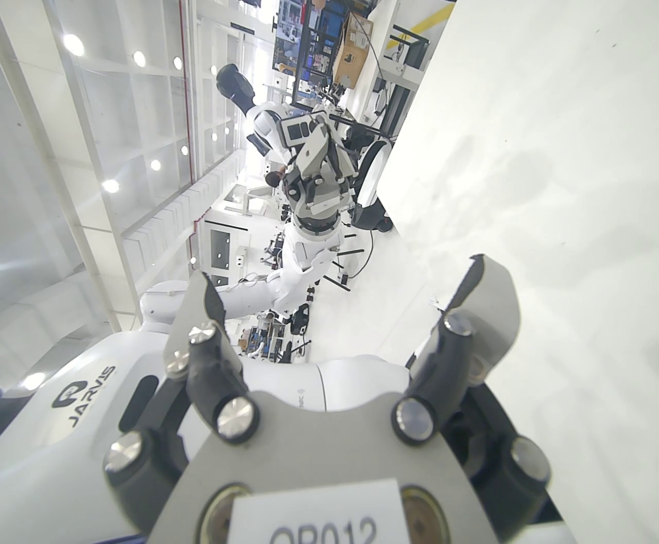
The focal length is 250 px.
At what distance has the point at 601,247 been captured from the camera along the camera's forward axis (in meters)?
0.167

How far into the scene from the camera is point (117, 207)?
12.887 ft

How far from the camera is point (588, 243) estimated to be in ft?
0.571

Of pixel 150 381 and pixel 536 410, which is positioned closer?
pixel 536 410

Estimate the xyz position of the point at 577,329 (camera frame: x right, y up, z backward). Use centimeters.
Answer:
(17.9, -5.1, -17.0)

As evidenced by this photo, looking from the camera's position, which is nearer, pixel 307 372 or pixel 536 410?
pixel 536 410

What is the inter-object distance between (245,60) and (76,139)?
3.656 m

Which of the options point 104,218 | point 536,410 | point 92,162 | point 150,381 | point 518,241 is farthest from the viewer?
point 104,218

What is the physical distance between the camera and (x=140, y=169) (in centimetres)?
413.8

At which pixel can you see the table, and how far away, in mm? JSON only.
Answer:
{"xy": [540, 129], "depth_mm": 226}

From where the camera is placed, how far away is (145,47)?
3651 millimetres

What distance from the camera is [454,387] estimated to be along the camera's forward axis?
62mm

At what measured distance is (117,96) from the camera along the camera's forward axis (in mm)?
3454

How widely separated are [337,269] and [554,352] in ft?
10.835

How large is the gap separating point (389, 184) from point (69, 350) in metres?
5.736

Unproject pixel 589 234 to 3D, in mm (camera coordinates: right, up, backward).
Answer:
(193, 20, -175)

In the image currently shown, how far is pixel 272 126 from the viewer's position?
145.9 cm

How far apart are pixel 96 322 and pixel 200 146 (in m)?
4.061
